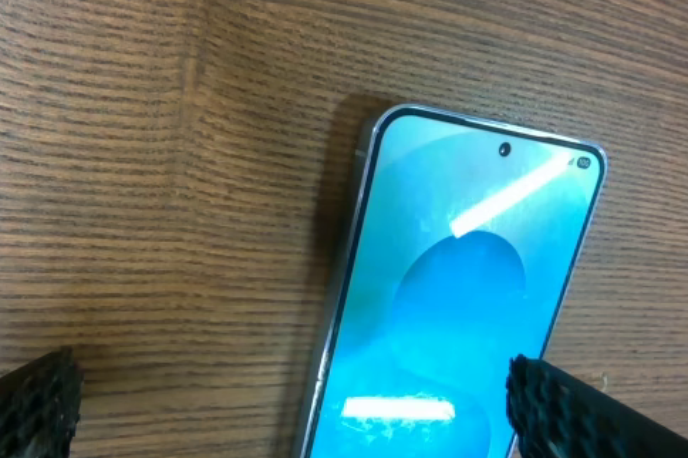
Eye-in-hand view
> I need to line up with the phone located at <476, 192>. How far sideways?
4.3 cm right
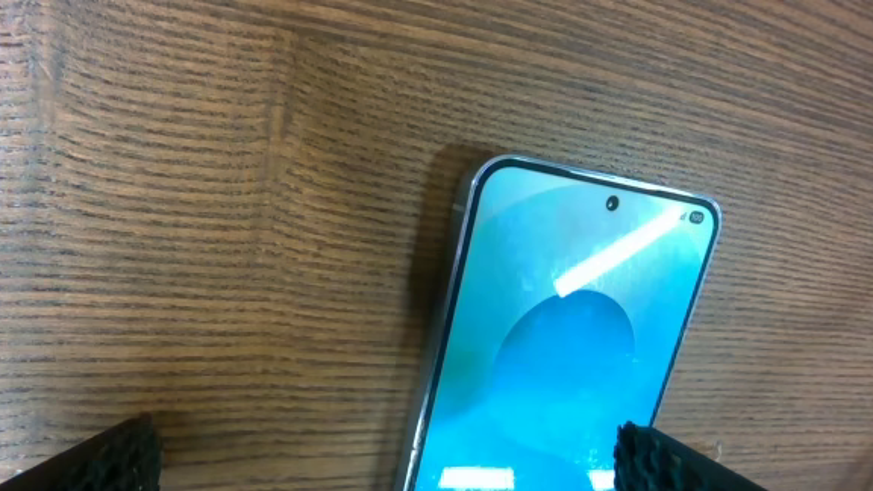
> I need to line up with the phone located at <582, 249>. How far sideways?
4.3 cm right
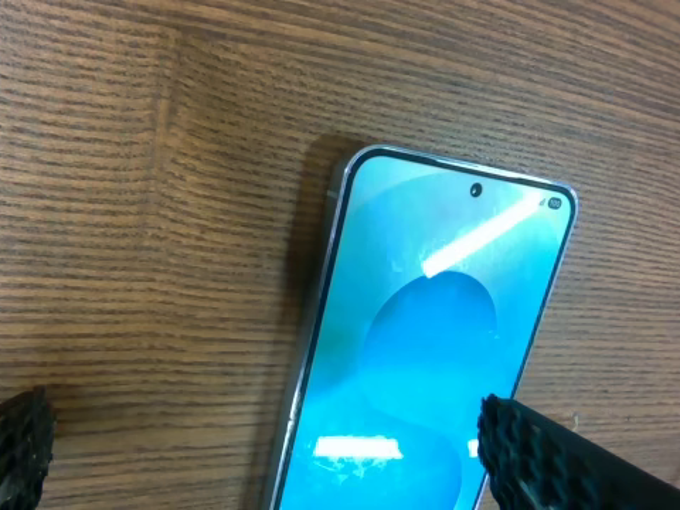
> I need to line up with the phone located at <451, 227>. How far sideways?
4.4 cm right
